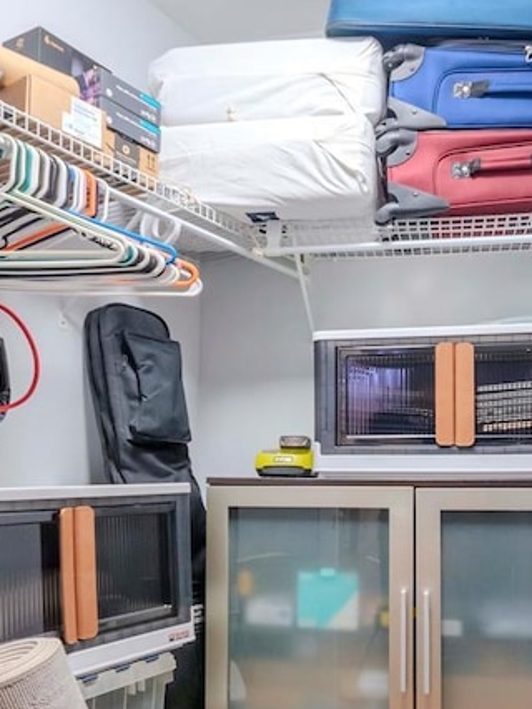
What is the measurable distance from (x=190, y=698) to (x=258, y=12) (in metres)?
2.09

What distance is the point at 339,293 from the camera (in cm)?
266

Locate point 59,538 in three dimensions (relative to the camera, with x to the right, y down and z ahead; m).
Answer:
(-0.42, 0.37, 1.61)

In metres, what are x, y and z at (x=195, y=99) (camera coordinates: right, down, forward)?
(-0.18, -0.64, 2.18)

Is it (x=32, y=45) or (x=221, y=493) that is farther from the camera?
(x=221, y=493)

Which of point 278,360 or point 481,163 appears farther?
point 278,360

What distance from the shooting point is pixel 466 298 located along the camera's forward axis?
2.53m

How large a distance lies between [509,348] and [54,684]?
1402 millimetres

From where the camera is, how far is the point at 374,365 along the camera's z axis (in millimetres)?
2193

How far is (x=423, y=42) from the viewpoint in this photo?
2246mm

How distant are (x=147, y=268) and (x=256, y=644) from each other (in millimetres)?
1139

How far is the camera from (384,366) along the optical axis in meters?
2.19

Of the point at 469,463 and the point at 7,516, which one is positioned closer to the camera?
the point at 7,516

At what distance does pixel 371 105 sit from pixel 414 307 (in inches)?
27.2

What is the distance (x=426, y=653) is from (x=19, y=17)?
1885 millimetres

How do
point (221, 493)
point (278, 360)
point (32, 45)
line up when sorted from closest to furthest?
point (32, 45) < point (221, 493) < point (278, 360)

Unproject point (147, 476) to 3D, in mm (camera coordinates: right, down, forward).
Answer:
(-330, 345, 2231)

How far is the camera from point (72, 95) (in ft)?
5.71

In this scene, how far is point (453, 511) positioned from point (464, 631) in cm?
31

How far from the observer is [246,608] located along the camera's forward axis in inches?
85.5

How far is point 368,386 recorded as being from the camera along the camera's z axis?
7.20ft

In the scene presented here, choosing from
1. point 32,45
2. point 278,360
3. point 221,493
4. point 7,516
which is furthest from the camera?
point 278,360

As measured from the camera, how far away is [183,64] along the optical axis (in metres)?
2.23
